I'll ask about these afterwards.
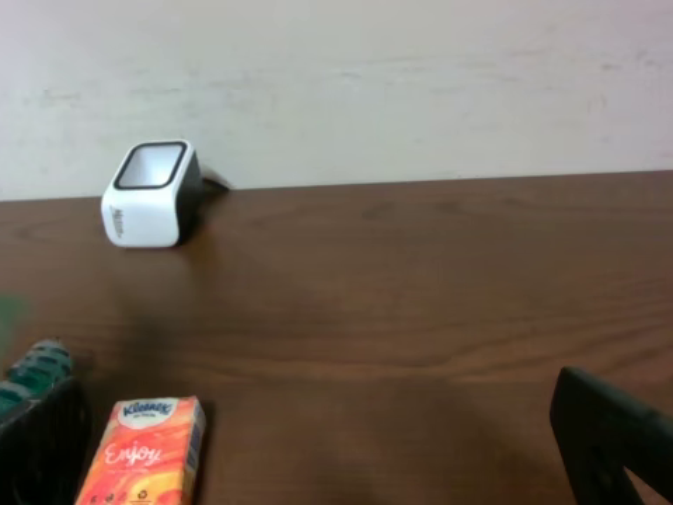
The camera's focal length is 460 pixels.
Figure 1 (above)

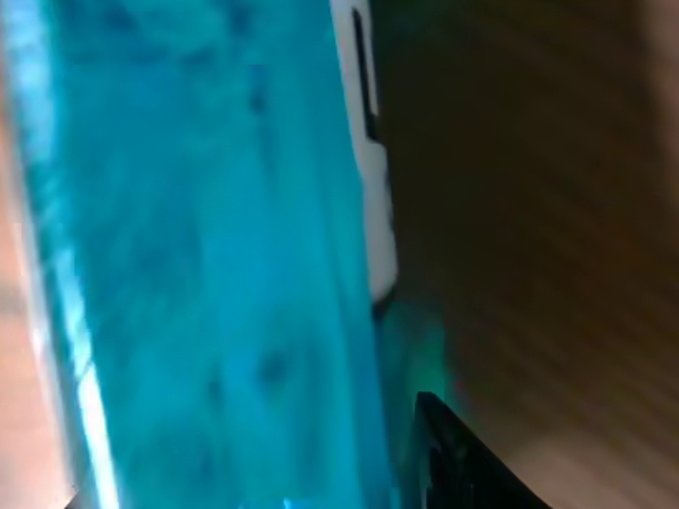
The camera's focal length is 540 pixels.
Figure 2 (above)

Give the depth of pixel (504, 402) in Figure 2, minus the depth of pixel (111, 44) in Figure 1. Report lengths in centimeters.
-42.0 cm.

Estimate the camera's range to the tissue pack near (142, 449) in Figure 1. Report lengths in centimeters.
24.2 cm.

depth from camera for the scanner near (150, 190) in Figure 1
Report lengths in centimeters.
46.7 cm.

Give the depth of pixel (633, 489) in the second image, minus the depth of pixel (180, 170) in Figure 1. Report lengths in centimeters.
-38.9 cm.

